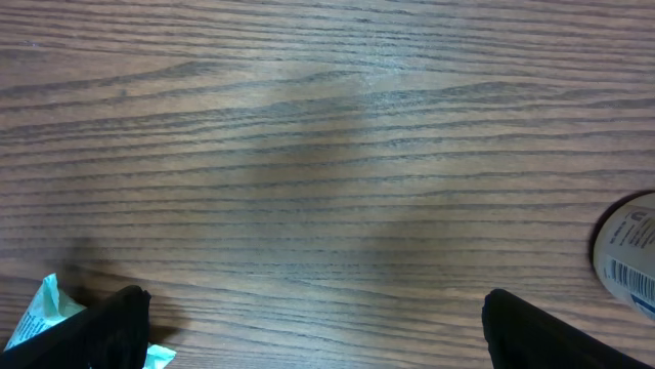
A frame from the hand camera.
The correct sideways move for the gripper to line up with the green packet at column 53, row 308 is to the left.
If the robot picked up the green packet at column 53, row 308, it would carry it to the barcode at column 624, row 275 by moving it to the right in the frame.
